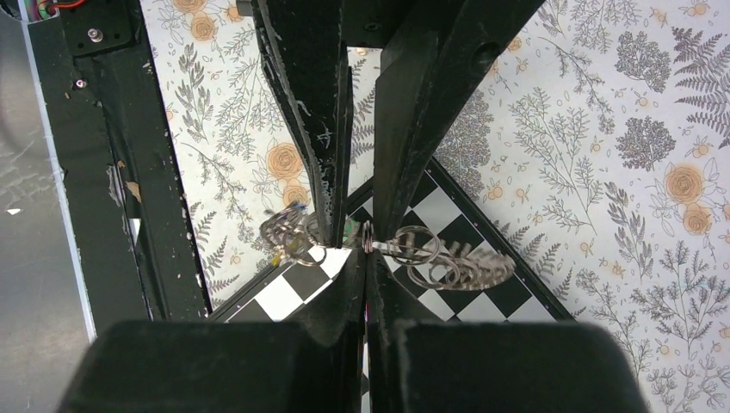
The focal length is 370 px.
[request] Find the distance between point column 68, row 366 and point column 491, row 40. [cm] Number only.
[reply] 50.0
[request] depth from camera for point column 465, row 134
[cm] Number only.
[reply] 39.9
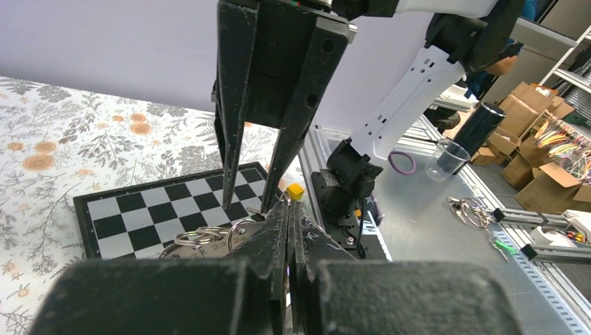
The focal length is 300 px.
[request] Find the distance between point column 293, row 38 and point column 522, row 93. [cm] Number only.
[reply] 408.6
[request] depth from camera for point column 102, row 120
[cm] Number only.
[reply] 60.3
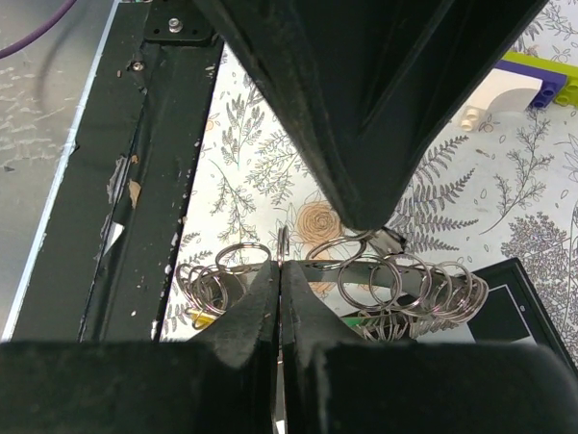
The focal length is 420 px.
[request] Find the distance between point column 151, row 276 and point column 272, row 14. [cm] Number only.
[reply] 30.6
[request] depth from camera for point column 330, row 141
[cm] Number only.
[reply] 8.9
